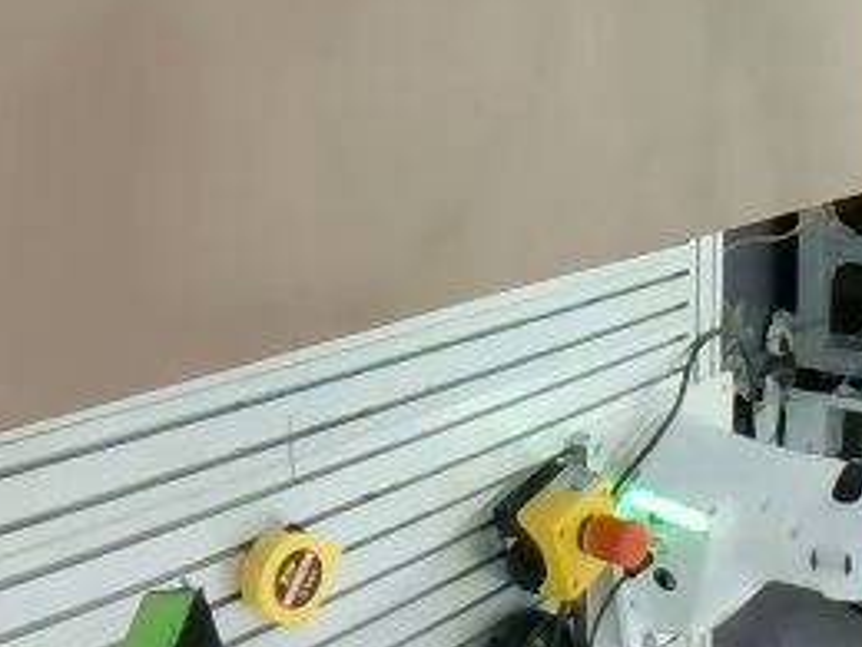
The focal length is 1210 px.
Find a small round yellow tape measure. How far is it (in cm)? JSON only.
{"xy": [286, 572], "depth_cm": 72.5}
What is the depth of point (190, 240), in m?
0.496
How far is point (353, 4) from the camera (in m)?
0.554
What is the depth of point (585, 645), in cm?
97.9
